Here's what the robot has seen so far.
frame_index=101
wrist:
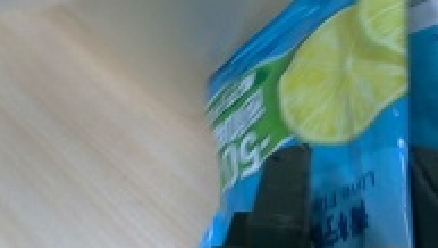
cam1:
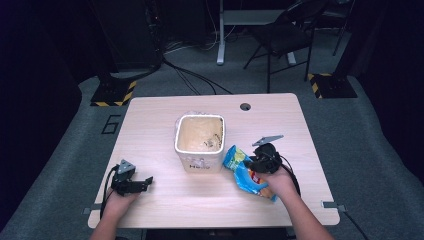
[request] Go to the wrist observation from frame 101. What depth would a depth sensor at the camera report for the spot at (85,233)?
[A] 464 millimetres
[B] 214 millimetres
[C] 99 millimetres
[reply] B
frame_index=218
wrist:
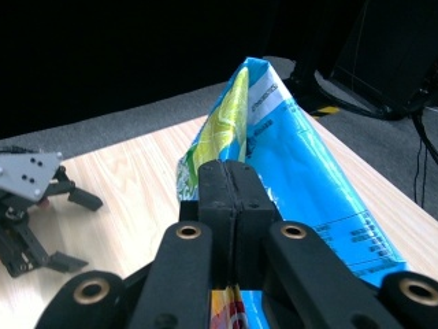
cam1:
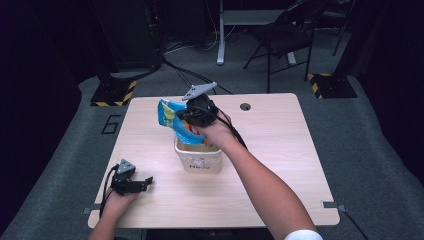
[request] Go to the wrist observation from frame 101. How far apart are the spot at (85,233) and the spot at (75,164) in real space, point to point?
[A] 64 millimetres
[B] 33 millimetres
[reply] B
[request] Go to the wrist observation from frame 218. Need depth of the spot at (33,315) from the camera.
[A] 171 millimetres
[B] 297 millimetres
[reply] B
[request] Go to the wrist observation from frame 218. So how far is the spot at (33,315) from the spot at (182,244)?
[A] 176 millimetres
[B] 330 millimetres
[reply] B
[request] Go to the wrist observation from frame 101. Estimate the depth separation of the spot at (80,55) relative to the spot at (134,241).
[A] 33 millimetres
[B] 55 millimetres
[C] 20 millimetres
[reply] B
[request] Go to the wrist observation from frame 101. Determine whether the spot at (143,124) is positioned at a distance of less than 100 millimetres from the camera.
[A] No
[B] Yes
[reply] A
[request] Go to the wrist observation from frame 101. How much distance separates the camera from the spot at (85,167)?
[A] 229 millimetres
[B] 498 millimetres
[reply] A
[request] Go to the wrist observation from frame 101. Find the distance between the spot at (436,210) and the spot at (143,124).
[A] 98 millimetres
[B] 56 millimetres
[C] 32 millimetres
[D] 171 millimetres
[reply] D
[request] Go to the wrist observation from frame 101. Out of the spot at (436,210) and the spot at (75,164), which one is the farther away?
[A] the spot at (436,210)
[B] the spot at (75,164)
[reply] B
